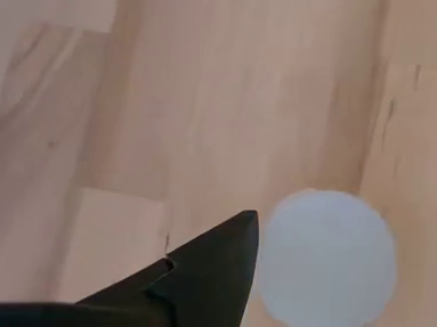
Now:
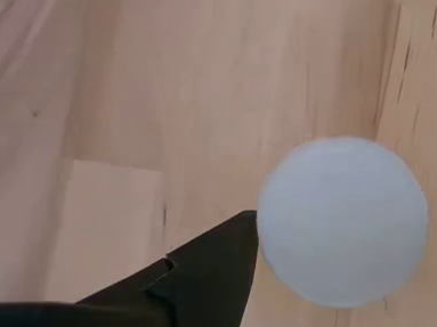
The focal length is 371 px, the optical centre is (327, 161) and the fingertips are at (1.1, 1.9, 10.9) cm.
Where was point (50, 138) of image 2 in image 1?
[64, 166]
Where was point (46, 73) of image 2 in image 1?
[64, 107]
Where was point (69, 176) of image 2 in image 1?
[79, 201]
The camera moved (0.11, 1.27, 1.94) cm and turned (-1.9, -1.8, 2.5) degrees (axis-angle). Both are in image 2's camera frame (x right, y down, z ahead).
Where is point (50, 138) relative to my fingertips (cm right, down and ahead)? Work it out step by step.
In image 1: (64, 166)
Lens distortion: small
Corrected for the turn = (64, 166) rotated by (1.9, 1.8, -2.5) degrees = (81, 165)
Disparity in x = 81 - 50 = 31 px
Pixels from centre = 81 - 327 = -246 px
Depth = (focal length * move right - pixels from centre * move ahead) / disparity = (371 * 0.11 - (-246) * 1.94) / 31 = (40.81 - (-477.24)) / 31 = 518.05 / 31 = 16.7 cm
Right of the camera = (x - centre x) * depth / focal length = (50 - 327) * 16.7 / 371 = -12.5 cm
Down from the camera = (y - centre y) * depth / focal length = (138 - 161) * 16.7 / 371 = -1.0 cm
Offset = (right, down, depth) - fingertips = (-12.5, -1.0, 16.7) - (1.1, 1.9, 10.9) = (-13.6, -2.9, 5.8) cm
Between the fingers? no
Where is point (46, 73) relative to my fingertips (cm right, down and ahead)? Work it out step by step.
In image 1: (64, 107)
Lens distortion: small
Corrected for the turn = (64, 107) rotated by (1.9, 1.8, -2.5) degrees = (78, 107)
Disparity in y = 107 - 73 = 34 px
Pixels from centre = 107 - 161 = -54 px
Depth = (focal length * move down - pixels from centre * move ahead) / disparity = (371 * 1.27 - (-54) * 1.94) / 34 = (471.17 - (-104.76)) / 34 = 575.93 / 34 = 16.9 cm
Right of the camera ~ -13.0 cm
Down from the camera ~ -4.1 cm
Offset = (right, down, depth) - fingertips = (-13.0, -4.1, 16.9) - (1.1, 1.9, 10.9) = (-14.1, -6.0, 6.0) cm
Between the fingers? no
